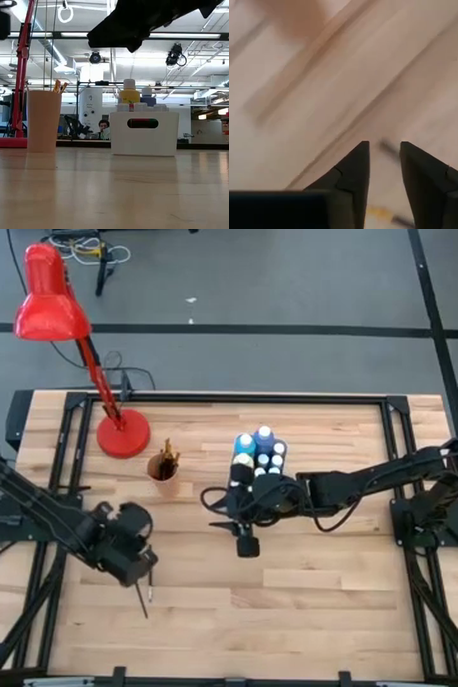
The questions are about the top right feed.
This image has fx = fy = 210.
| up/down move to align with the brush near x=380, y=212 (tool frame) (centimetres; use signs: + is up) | -9.6 |
